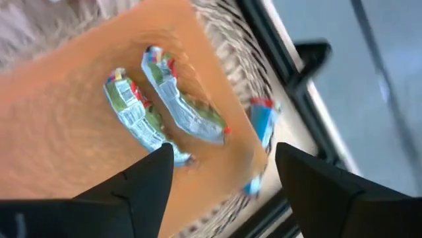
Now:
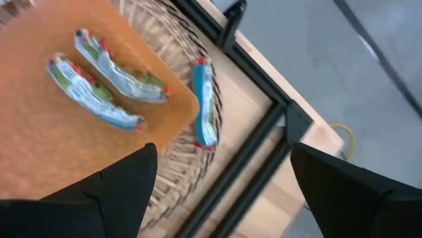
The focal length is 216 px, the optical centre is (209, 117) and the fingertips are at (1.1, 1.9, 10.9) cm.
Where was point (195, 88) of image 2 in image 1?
[254, 132]
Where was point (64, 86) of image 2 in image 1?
[118, 109]
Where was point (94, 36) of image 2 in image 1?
[165, 56]
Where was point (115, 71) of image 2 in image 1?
[177, 101]
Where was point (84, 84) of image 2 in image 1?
[138, 109]
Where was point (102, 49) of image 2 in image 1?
[170, 73]
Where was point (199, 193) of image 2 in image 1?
[224, 236]
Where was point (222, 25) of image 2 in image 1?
[297, 66]
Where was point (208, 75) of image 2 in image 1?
[272, 122]
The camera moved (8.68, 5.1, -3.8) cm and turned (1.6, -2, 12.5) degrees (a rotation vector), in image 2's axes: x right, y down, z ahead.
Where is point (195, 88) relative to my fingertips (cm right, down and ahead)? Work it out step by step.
In image 1: (254, 132)
Lens distortion: small
Corrected for the turn = (254, 132) rotated by (-1.6, 2, -12.5) degrees = (265, 127)
Shift in x = 265 − 195 = 70 px
Pixels from centre = 265 − 209 = 56 px
Depth = (focal length × move right − pixels from centre × move ahead) / shift = (216 × 8.68 − 56 × (-3.8)) / 70 = (1874.88 − (-212.8)) / 70 = 2087.68 / 70 = 29.8 cm
Right of the camera = (x − centre x) × depth / focal length = (195 − 209) × 29.8 / 216 = -1.9 cm
Down from the camera = (y − centre y) × depth / focal length = (88 − 117) × 29.8 / 216 = -4.0 cm
From the fingertips = (right, down, depth) − fingertips = (-1.9, -4.0, 29.8) − (1.1, 1.9, 10.9) = (-3.0, -5.9, 18.9) cm
Would the fingertips close on that exact spot? no
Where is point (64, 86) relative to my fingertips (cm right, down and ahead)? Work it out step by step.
In image 1: (118, 109)
Lens distortion: small
Corrected for the turn = (118, 109) rotated by (-1.6, 2, -12.5) degrees = (128, 134)
Shift in x = 128 − 64 = 64 px
Pixels from centre = 128 − 209 = -81 px
Depth = (focal length × move right − pixels from centre × move ahead) / shift = (216 × 8.68 − (-81) × (-3.8)) / 64 = (1874.88 − 307.8) / 64 = 1567.08 / 64 = 24.5 cm
Right of the camera ≈ -16.8 cm
Down from the camera ≈ -3.5 cm
From the fingertips = (right, down, depth) − fingertips = (-16.8, -3.5, 24.5) − (1.1, 1.9, 10.9) = (-17.9, -5.4, 13.6) cm
Would the fingertips close on that exact spot? no
